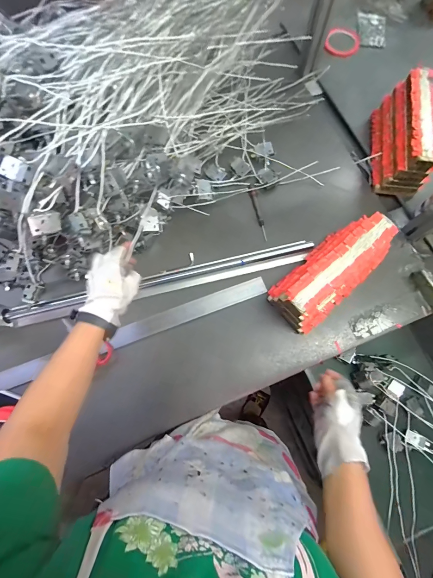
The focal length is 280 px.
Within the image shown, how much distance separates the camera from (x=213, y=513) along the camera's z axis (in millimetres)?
262

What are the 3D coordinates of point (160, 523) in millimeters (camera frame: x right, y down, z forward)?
(-48, 201, 240)

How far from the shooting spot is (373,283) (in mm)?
602

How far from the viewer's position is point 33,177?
1.418 ft

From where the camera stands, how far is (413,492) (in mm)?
653

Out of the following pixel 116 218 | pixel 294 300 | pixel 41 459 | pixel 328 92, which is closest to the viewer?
pixel 41 459

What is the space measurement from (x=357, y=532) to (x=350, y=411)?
0.473 ft

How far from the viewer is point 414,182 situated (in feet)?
2.01

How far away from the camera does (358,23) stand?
0.80 metres

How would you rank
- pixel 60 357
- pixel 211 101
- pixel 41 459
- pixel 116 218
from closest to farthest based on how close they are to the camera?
pixel 41 459 < pixel 60 357 < pixel 116 218 < pixel 211 101

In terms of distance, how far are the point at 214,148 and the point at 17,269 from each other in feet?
1.61

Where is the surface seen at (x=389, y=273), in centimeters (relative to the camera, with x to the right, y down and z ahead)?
(37.7, -3.5, 60.8)

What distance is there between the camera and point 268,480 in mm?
344

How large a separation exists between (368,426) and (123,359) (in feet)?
2.10

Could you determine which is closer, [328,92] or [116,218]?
[116,218]

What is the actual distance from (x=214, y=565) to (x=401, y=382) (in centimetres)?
74.2

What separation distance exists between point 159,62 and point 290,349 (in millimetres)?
588

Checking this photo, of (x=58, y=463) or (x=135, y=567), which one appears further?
(x=58, y=463)

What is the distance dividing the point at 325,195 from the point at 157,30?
49.2 centimetres

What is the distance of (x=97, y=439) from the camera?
50.4 centimetres

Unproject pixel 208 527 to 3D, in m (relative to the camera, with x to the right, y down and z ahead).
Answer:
(-0.007, 0.206, 0.242)

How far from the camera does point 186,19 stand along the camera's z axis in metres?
0.50

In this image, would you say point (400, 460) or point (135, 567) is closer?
point (135, 567)
